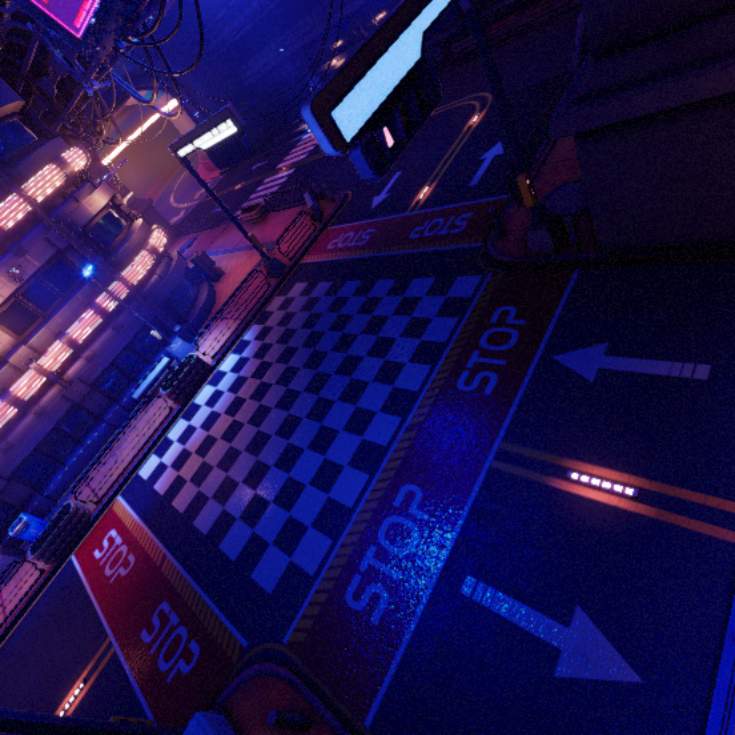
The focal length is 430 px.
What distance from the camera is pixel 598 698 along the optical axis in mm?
6329

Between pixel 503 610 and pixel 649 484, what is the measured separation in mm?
3431

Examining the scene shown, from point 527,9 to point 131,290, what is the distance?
95.7 ft

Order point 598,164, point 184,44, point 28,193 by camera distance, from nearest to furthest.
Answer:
point 598,164
point 28,193
point 184,44

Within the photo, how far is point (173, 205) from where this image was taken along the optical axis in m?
55.7

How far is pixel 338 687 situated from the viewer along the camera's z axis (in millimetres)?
8187

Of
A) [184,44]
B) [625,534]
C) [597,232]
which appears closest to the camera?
[625,534]

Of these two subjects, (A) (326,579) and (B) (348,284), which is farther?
(B) (348,284)

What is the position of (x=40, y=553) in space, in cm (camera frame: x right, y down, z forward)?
(-1236, 702, 1549)

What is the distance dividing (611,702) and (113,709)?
38.1ft

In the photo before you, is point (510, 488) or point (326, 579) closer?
point (510, 488)

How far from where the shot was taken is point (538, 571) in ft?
25.4

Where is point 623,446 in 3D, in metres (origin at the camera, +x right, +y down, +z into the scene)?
(4.91, 1.53, 8.37)

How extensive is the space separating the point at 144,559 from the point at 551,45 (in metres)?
29.4

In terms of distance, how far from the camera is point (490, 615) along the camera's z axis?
768 cm

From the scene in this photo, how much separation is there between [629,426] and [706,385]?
1.54 m

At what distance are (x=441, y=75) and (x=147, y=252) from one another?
74.5ft

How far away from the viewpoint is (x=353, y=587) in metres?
9.34

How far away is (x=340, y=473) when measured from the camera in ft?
38.1

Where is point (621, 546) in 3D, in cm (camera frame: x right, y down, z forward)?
(430, 305, 738)

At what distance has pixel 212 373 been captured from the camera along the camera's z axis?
19432mm

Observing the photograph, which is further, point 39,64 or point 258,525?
point 39,64

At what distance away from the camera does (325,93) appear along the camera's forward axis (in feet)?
21.3
